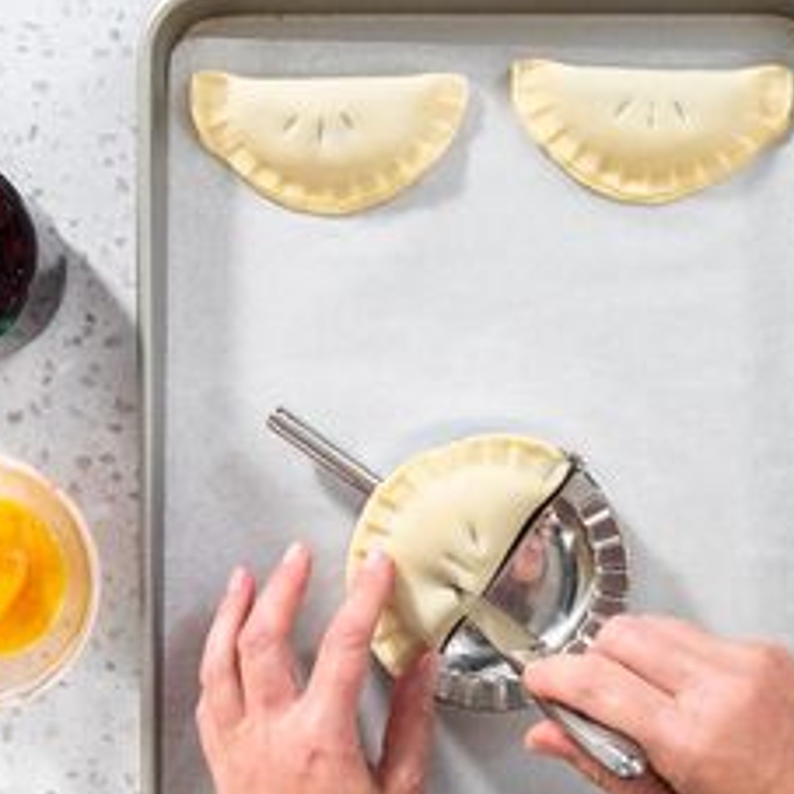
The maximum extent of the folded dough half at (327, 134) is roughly 0.12 meters.
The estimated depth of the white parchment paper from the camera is 1.34 meters.
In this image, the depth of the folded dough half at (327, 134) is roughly 1.33 meters.
